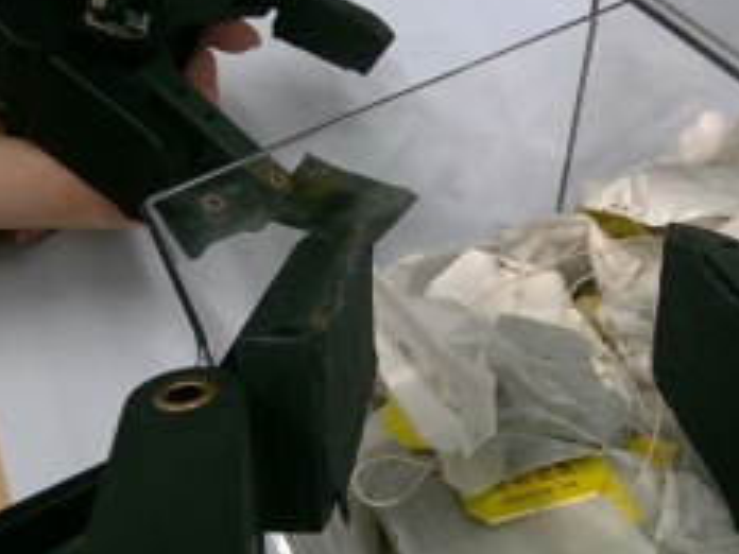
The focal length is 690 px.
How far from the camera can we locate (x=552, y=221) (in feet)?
0.553

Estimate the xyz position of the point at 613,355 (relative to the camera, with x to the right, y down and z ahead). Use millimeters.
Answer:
(53, 17, 145)

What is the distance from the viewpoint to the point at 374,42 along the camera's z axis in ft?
0.845

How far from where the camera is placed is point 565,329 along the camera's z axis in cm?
14.4

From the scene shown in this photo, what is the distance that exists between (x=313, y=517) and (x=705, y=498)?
82 mm

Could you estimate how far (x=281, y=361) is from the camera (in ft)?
0.240

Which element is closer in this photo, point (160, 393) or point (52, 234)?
point (160, 393)

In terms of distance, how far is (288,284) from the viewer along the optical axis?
0.085m

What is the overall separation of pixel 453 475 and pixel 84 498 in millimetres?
69

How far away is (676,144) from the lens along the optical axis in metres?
0.192

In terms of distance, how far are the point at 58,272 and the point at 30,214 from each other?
0.170 ft

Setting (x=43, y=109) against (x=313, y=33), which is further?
(x=313, y=33)

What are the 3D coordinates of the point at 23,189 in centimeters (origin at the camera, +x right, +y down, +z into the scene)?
(-9.1, -2.4, 19.6)

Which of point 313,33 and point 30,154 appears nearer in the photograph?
point 30,154

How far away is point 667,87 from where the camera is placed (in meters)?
0.174

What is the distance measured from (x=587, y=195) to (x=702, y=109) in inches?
2.02

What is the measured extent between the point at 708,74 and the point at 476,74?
0.077m

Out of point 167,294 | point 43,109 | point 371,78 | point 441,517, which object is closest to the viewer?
point 441,517

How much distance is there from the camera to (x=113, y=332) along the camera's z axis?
0.766ft

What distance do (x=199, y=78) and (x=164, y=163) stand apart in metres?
0.079

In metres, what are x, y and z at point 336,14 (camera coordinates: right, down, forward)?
(-0.011, -0.095, 0.249)

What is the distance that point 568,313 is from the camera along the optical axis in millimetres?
154

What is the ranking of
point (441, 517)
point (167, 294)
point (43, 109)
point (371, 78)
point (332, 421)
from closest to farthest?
point (332, 421), point (441, 517), point (43, 109), point (167, 294), point (371, 78)
